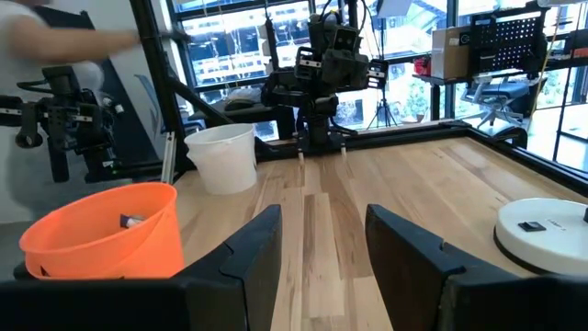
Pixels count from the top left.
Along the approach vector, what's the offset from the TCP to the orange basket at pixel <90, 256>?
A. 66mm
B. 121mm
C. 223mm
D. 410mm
B
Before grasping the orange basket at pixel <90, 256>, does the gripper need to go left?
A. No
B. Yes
B
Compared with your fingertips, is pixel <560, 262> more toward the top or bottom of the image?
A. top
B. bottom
B
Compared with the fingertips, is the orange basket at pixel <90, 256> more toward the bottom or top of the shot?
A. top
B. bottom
B
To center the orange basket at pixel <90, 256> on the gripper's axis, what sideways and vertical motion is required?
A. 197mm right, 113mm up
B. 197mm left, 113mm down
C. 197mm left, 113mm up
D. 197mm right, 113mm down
B
